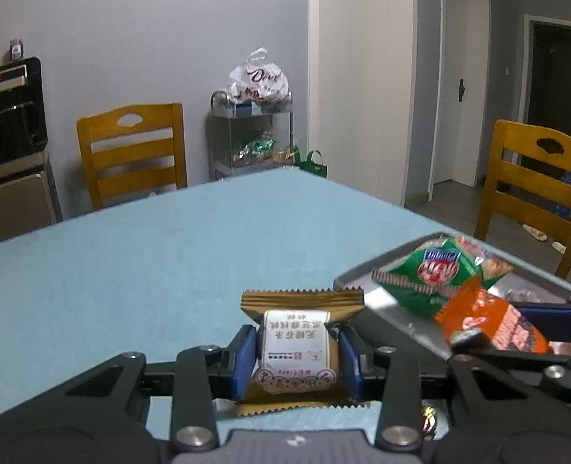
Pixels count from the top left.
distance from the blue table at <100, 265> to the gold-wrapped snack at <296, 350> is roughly 38.1 cm
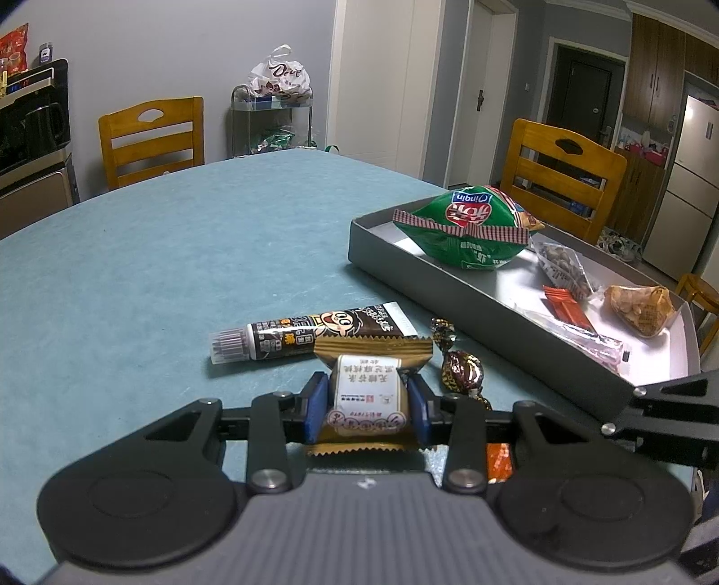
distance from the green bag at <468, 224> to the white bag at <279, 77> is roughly 126.5 cm
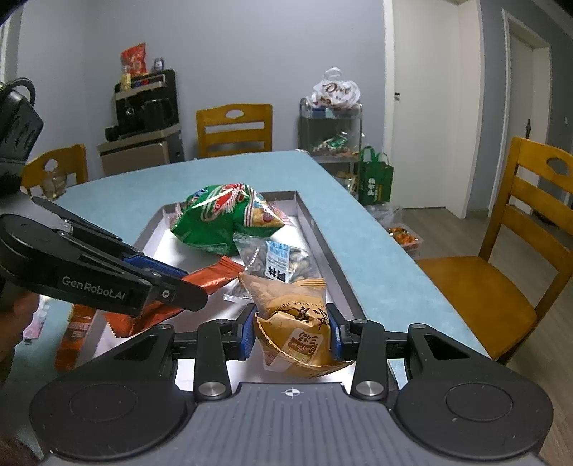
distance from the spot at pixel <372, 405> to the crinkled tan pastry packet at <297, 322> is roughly 6.6 cm
